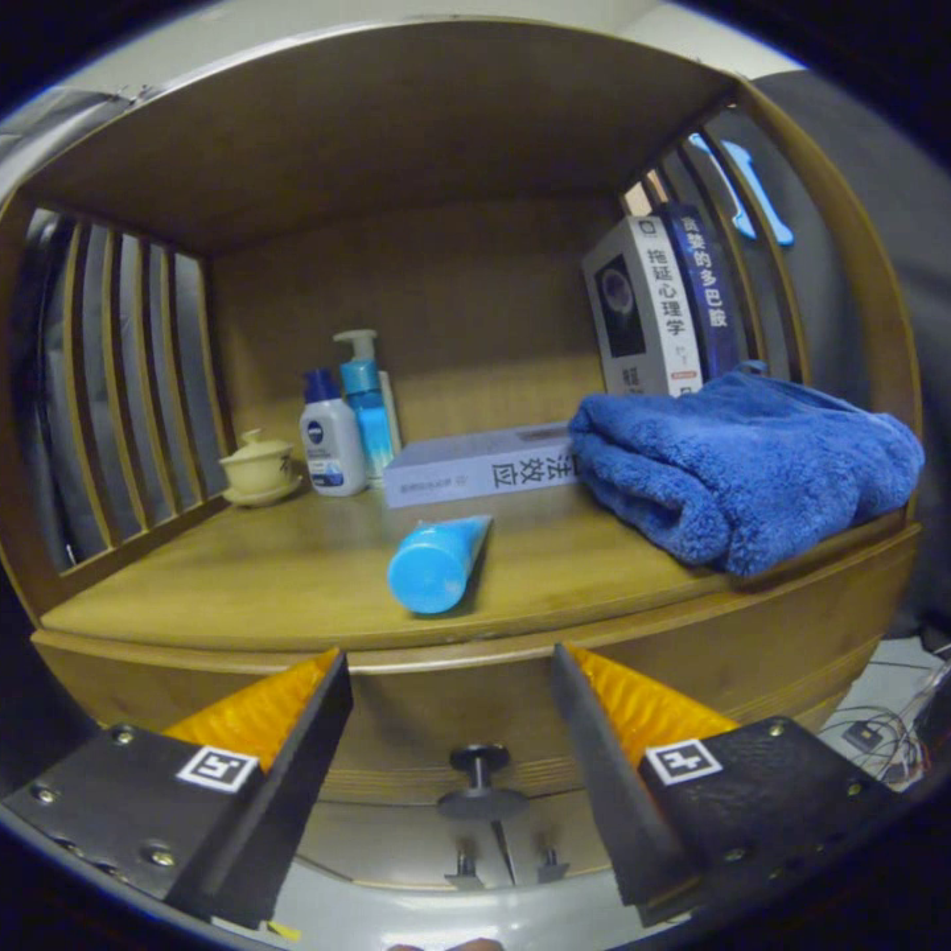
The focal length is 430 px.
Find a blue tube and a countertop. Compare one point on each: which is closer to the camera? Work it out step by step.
Blue tube: pixel (437, 563), depth ≈ 16.5 cm
Countertop: pixel (234, 581), depth ≈ 23.2 cm
Compare the depths: 16.5 < 23.2
Closer to the camera: blue tube
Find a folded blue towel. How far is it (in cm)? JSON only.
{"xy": [742, 461], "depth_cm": 14.5}
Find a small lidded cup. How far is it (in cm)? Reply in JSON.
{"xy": [259, 465], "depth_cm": 39.8}
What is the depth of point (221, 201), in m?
0.287
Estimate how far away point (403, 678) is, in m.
0.146
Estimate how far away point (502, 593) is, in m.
0.180
